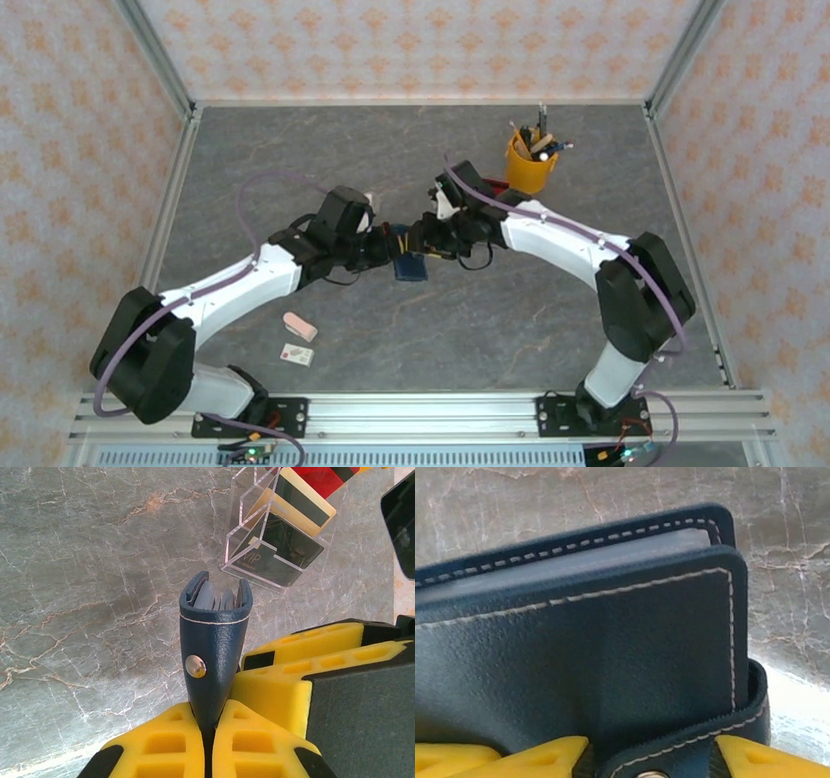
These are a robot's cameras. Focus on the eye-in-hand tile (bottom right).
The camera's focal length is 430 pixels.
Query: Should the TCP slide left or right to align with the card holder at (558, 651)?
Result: Left
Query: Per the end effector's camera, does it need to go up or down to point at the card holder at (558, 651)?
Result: Up
